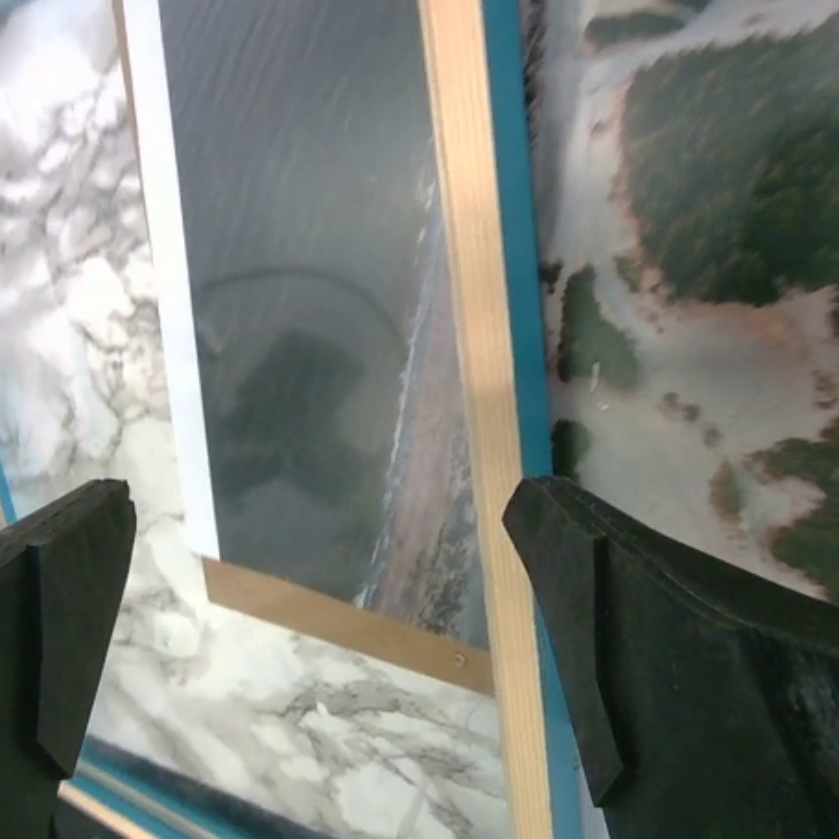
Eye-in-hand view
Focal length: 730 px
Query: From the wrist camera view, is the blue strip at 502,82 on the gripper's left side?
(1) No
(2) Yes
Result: 1
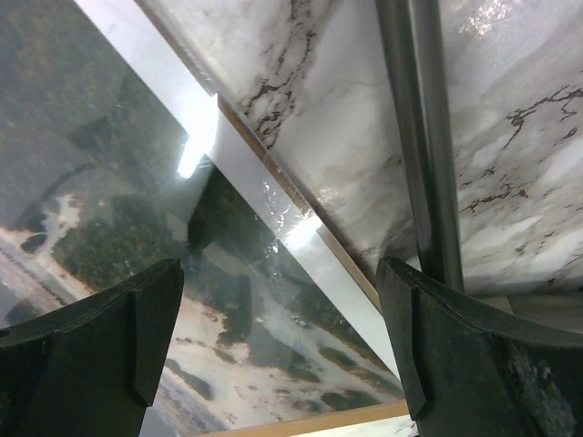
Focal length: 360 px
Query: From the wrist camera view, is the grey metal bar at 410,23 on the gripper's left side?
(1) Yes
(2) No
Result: 2
